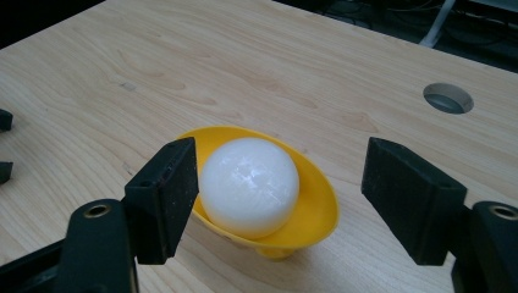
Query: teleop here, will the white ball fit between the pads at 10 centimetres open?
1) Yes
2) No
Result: 1) Yes
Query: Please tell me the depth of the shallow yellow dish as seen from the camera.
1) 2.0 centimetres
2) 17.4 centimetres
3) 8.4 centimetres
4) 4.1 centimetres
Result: 2) 17.4 centimetres
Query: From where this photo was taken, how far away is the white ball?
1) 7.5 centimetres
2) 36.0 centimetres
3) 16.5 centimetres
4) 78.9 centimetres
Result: 3) 16.5 centimetres
